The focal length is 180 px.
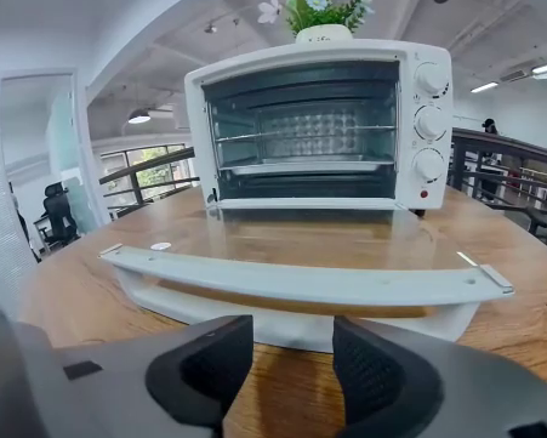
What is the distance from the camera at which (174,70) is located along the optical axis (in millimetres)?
3558

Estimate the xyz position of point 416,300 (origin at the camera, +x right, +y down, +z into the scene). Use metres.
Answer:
(0.079, 0.046, 0.078)

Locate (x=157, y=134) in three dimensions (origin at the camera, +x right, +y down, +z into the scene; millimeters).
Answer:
(-3566, -2553, 4890)

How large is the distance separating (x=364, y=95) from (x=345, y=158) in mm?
172

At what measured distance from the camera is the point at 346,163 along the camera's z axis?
27.2cm

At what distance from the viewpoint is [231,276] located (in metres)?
0.111

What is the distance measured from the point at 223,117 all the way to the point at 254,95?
7.3 centimetres

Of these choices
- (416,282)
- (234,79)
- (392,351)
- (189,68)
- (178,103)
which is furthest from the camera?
(178,103)

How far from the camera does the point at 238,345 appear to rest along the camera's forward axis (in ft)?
0.290

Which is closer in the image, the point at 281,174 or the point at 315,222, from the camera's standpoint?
the point at 315,222

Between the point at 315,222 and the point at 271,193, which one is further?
the point at 271,193

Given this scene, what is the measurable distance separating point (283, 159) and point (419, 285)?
18.56 inches

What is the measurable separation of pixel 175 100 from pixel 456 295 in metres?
6.365

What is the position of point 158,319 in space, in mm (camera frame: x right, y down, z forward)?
(-114, 95, 151)

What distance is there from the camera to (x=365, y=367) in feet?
0.215

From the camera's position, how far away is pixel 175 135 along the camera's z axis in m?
5.272

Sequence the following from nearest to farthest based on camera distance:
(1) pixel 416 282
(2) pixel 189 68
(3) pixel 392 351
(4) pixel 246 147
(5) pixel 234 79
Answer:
(3) pixel 392 351 → (1) pixel 416 282 → (5) pixel 234 79 → (4) pixel 246 147 → (2) pixel 189 68

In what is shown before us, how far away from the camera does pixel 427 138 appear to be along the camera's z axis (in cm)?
19.3

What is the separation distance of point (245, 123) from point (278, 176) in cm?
21.2

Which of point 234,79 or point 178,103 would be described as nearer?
point 234,79

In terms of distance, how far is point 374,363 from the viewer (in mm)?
61

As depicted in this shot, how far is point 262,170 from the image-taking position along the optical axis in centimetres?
32.1

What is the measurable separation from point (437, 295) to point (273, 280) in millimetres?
98
